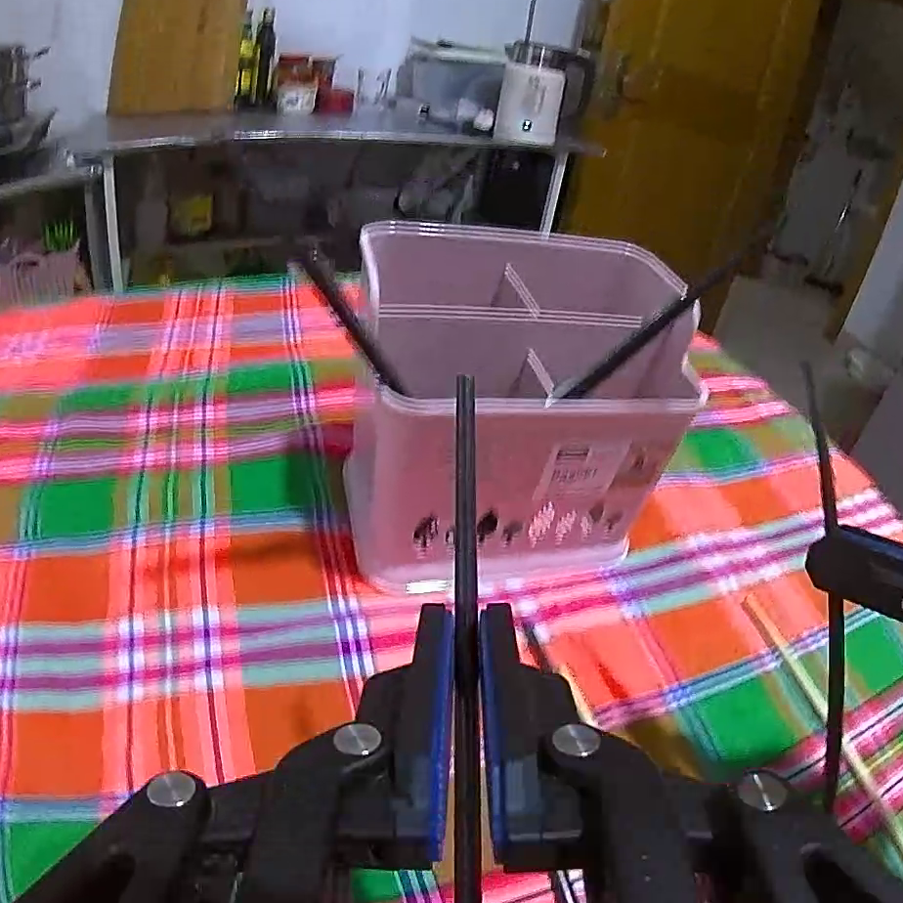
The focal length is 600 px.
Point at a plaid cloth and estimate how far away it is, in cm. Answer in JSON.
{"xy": [83, 574], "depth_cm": 24.4}
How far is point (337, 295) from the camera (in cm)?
18.1
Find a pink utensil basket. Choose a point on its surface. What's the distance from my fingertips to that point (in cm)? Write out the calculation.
Where the fingertips would meet: pixel (469, 622), depth: about 13.1 cm
Pink utensil basket: pixel (523, 313), depth: about 25.3 cm
Ahead = object depth - fingertip depth = 25.3 - 13.1 = 12.2 cm
Right of the fingertips: about 2.3 cm
Down from the fingertips: about -10.1 cm
Total distance = sqrt(ahead^2 + right^2 + down^2) = sqrt(12.2^2 + 2.3^2 + (-10.1)^2) = 16.0 cm
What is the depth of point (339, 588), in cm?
27.3
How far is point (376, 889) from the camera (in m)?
0.175
